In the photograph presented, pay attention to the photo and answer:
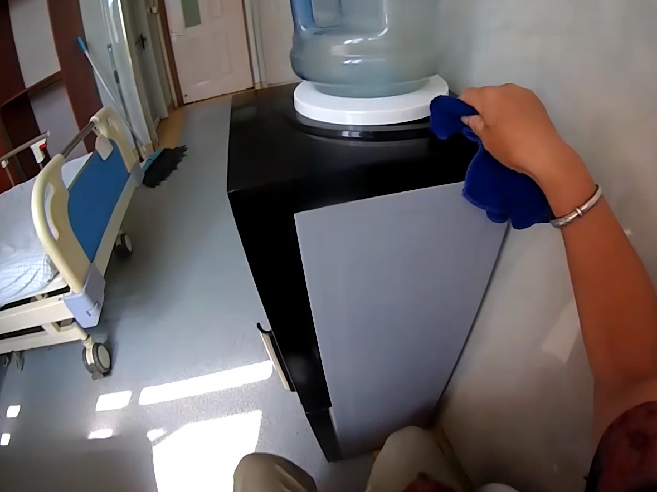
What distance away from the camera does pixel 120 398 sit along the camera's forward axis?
108.4cm

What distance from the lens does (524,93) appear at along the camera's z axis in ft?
0.780

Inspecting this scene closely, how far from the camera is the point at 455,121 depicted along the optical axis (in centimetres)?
30.2

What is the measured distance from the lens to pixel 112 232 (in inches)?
45.28

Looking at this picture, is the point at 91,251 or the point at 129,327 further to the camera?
the point at 129,327

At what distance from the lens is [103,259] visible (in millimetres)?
1054

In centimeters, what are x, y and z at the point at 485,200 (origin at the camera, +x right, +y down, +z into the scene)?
(15.0, -4.4, 30.3)

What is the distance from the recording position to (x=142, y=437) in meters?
0.962

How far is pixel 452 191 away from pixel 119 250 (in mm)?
2021

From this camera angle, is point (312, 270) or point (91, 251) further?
point (91, 251)

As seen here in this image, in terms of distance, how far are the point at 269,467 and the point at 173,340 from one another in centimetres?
99.2

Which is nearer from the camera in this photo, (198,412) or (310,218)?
(310,218)

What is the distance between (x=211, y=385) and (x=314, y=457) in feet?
1.517

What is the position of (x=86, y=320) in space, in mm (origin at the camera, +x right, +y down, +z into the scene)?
(-825, 248, 935)

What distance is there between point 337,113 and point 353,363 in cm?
35.7

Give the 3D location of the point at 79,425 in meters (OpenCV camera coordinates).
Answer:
(-0.993, 0.699, 0.948)

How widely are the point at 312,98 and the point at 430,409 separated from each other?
0.773 meters

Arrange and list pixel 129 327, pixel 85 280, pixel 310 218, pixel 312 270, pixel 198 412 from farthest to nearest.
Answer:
pixel 129 327 > pixel 198 412 > pixel 85 280 > pixel 312 270 > pixel 310 218

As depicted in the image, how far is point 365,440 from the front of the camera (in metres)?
0.819

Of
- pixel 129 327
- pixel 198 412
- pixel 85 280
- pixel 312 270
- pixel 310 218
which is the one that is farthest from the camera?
pixel 129 327

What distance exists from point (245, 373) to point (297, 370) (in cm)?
86.5

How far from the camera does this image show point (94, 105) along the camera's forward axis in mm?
2167

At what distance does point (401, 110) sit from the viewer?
34.0cm
